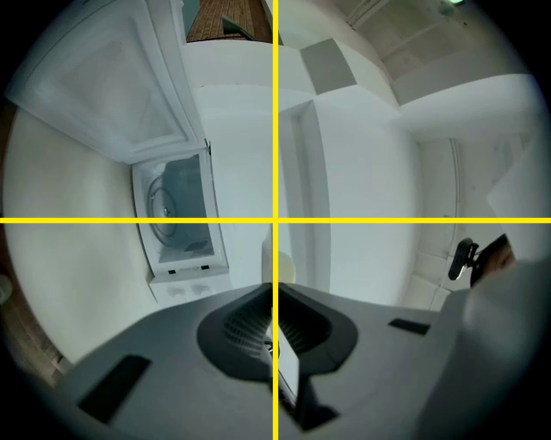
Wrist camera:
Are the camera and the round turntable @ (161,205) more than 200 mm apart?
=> yes
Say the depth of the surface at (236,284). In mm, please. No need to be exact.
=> The camera is 641 mm from the surface at (236,284).
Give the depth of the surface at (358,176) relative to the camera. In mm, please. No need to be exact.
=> I'd say 609 mm.
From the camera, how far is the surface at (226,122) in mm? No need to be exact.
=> I'd say 529 mm.
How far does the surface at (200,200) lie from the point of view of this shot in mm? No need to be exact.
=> 514 mm from the camera.
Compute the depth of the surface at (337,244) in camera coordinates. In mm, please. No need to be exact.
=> That's 615 mm.
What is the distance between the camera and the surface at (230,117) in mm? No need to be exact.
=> Close to 529 mm.
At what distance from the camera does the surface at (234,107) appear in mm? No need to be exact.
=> Looks like 493 mm.
